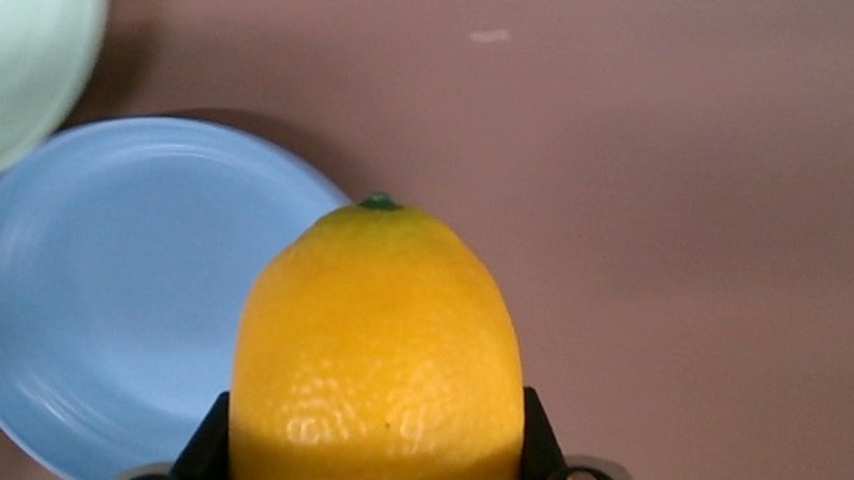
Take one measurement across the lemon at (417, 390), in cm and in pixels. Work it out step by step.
Physical span ≈ 5.7 cm
Edge pixels: (232, 390), (521, 390)
Span in the image = 521 - 232 = 289 px
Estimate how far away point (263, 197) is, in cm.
28.6
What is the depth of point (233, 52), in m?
0.28
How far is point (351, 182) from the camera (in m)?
0.29
